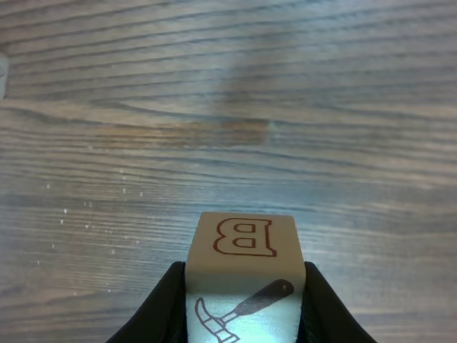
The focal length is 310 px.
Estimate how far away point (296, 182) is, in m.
0.212
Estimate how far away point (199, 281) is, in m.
0.080
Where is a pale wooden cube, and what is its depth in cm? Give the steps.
Pixel: (246, 272)
Endpoints: (186, 277), (305, 277)
Apparent size = 305 − 186 = 119 px
Actual size ≈ 3.1 cm
Depth = focal length × actual size / apparent size = 310 × 3.1 / 119 = 8.1 cm
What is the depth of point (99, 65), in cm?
19.3
